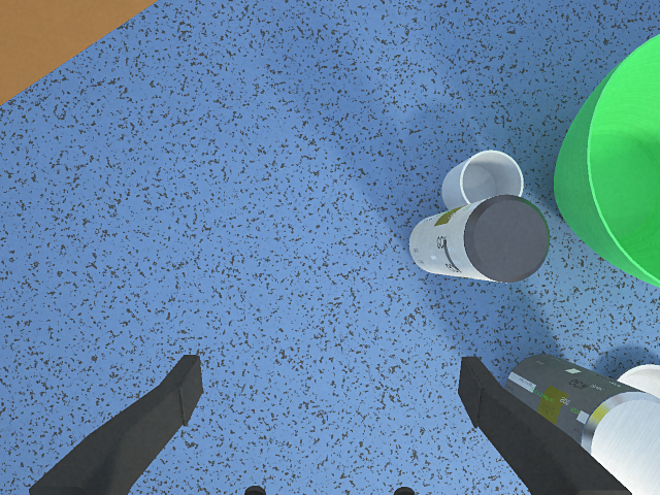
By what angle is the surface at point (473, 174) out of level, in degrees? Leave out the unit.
0
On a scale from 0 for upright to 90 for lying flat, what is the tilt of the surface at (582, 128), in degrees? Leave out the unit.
10
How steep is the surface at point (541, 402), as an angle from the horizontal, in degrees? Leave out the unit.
90
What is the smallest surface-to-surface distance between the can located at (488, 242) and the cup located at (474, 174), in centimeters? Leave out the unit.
0.6
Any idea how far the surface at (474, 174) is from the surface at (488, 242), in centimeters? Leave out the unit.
15.6
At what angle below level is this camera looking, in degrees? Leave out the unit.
86
